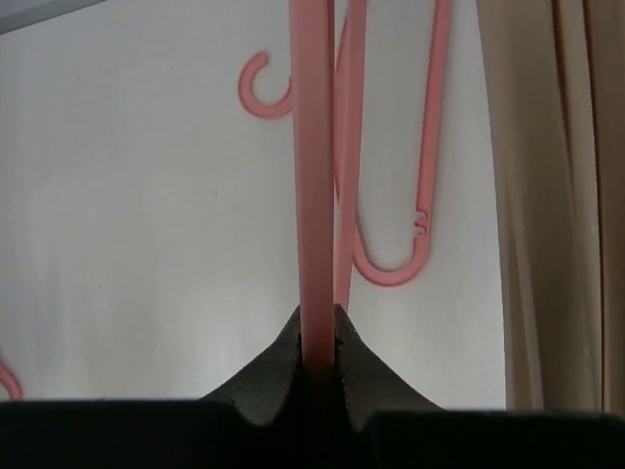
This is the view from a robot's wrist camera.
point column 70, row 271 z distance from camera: 24 in.
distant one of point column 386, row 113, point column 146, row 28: Point column 146, row 28.
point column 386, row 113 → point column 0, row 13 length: 22 in.
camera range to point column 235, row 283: 20 in.
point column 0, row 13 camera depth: 26 in.
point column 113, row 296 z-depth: 23 in.
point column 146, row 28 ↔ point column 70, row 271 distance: 13 in.
